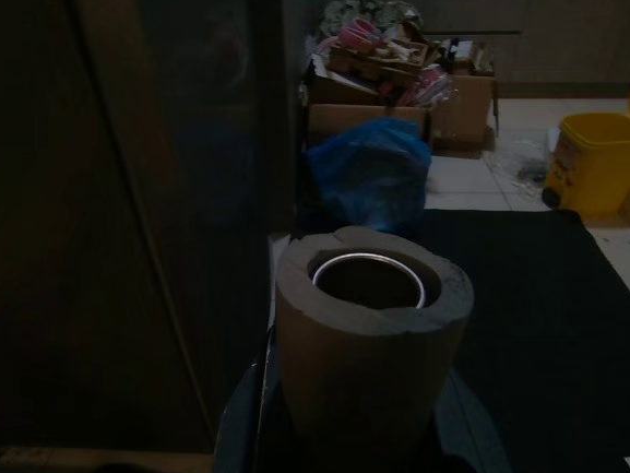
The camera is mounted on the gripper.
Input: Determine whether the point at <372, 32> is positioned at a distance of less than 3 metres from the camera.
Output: Yes.
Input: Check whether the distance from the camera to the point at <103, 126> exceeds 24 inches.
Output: No.
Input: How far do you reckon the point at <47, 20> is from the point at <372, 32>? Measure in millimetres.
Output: I get 1258 millimetres.
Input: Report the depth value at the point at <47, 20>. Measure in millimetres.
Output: 386 millimetres.
